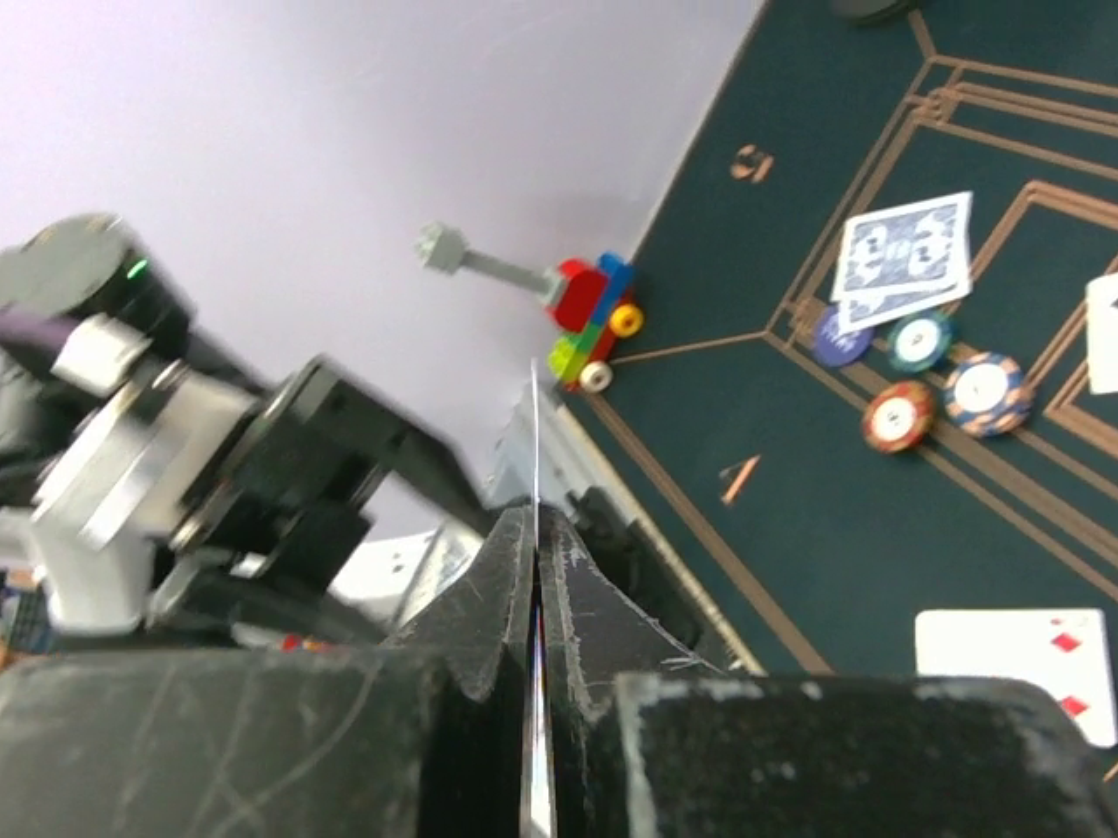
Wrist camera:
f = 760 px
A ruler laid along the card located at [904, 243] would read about 9 cm.
